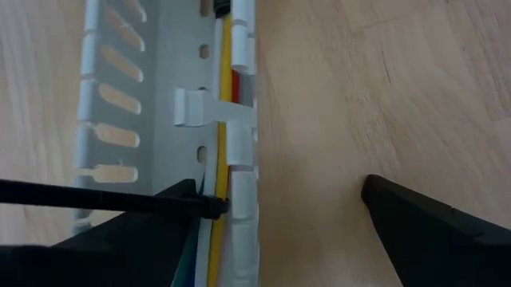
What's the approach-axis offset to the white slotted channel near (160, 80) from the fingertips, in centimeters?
Approx. 1.6 centimeters
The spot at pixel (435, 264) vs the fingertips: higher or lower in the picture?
Lower
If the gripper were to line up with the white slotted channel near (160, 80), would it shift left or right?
Left
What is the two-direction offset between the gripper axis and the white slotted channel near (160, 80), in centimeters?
Left: 5.1 centimeters and up: 4.4 centimeters
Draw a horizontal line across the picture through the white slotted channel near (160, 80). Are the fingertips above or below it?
Below
